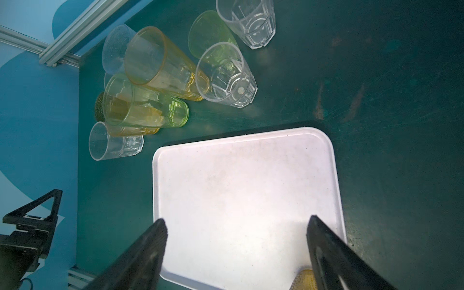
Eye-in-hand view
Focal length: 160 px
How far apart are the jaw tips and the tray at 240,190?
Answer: Something like 8.4in.
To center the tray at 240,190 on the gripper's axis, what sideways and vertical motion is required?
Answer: You'd move 0.7in to the right and 5.4in down.
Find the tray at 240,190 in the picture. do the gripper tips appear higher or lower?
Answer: The gripper tips are lower in the picture.
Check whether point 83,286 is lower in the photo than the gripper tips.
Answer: Yes.
